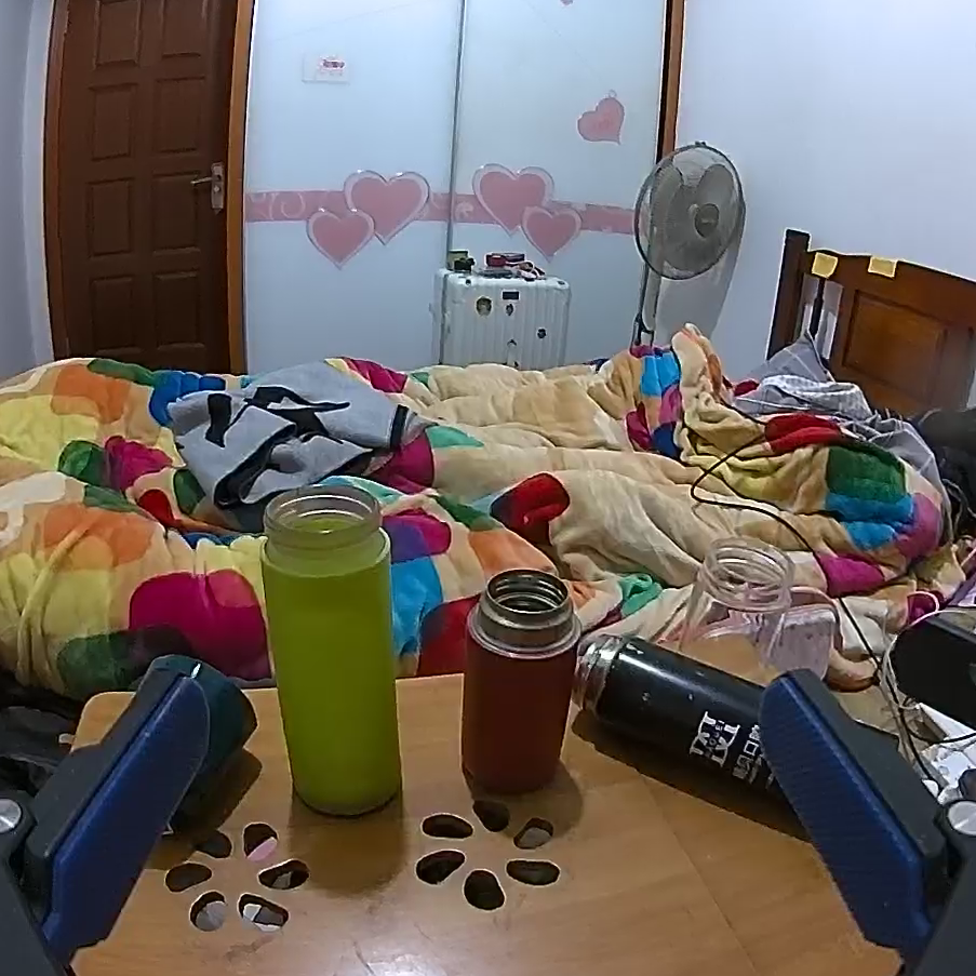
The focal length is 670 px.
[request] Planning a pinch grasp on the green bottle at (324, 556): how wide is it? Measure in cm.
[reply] Approx. 6.0cm.
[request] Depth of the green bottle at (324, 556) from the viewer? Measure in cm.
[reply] Approx. 28.7cm.
